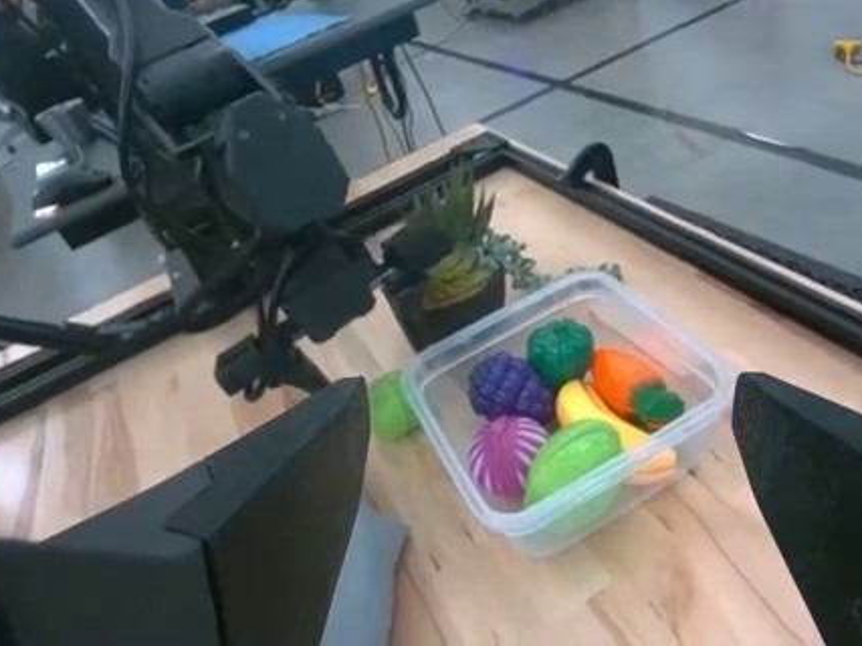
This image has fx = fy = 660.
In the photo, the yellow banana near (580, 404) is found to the right of the gripper.
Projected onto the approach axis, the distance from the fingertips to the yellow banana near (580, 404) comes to 28.1 cm.
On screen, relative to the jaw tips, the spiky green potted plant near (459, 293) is higher.
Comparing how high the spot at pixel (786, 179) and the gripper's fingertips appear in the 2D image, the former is higher.
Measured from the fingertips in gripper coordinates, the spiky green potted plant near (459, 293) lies 3.7 cm left, 13.4 cm down and 39.4 cm forward.
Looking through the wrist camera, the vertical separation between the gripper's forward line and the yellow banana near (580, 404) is 16.9 cm down.
